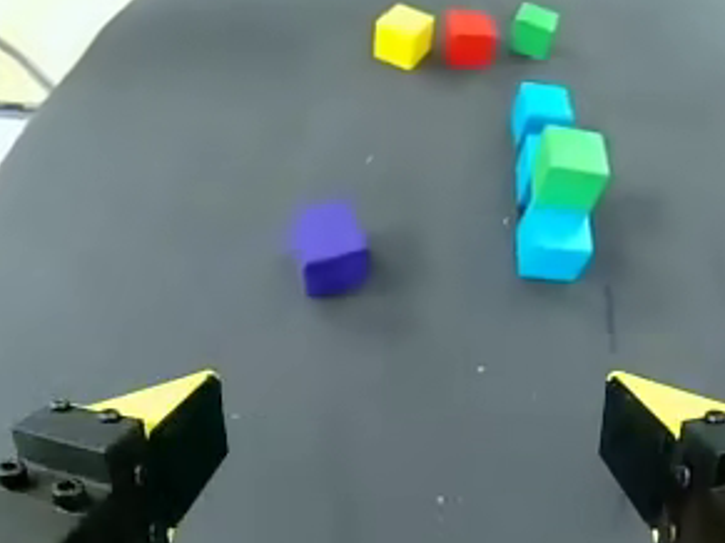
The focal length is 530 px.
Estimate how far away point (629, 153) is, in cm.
34.0
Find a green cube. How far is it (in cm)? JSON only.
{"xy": [574, 163], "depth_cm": 24.0}
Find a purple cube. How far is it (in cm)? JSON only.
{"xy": [330, 240], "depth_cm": 23.1}
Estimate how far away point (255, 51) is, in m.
0.355
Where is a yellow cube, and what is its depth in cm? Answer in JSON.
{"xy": [402, 38], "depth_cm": 34.4}
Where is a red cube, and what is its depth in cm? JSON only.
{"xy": [469, 28], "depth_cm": 35.4}
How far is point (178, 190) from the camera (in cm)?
27.1
